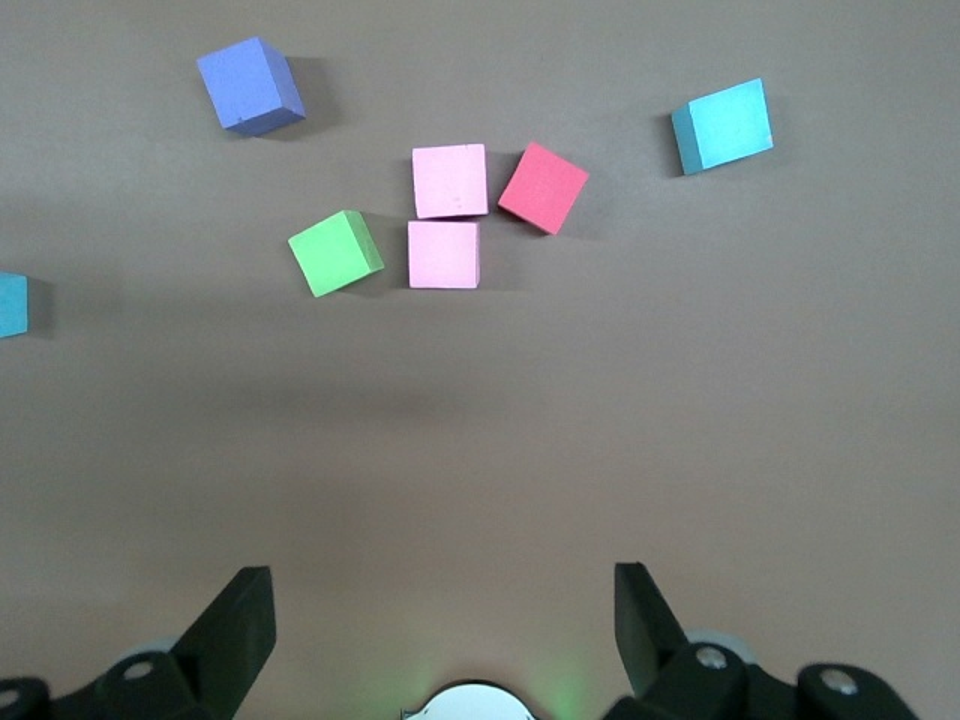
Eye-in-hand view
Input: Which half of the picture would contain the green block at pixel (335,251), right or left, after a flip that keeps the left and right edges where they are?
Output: Left
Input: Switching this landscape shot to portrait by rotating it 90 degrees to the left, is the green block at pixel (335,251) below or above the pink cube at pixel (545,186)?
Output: Below
